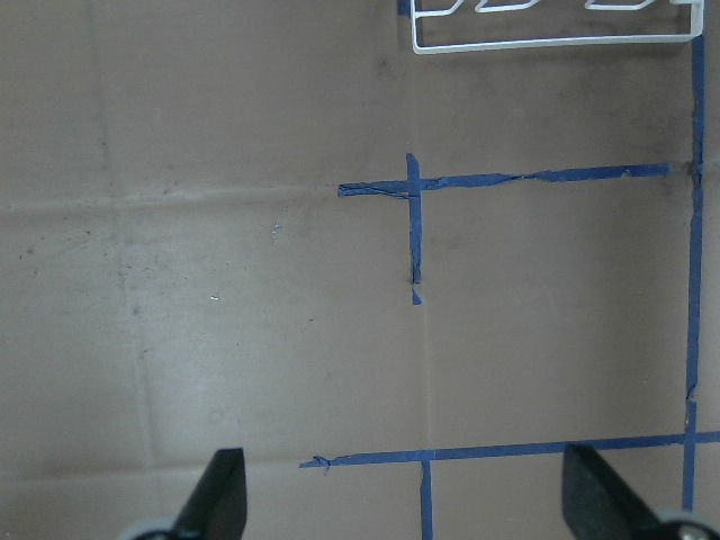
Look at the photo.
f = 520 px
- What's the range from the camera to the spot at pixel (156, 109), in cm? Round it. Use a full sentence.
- The depth of the spot at pixel (156, 109) is 43 cm.
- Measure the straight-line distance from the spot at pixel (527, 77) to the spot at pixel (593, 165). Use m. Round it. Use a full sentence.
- The Euclidean distance from the spot at pixel (527, 77) to the spot at pixel (593, 165) measures 0.09 m.
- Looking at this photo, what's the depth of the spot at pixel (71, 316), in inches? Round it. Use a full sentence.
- The distance from the camera to the spot at pixel (71, 316) is 18 in.
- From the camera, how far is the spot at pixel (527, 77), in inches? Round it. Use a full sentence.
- Looking through the camera, the spot at pixel (527, 77) is about 17 in away.
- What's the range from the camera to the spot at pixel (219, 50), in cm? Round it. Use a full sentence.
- In camera coordinates, the spot at pixel (219, 50) has a depth of 42 cm.
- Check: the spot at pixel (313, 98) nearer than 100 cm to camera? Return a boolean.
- true
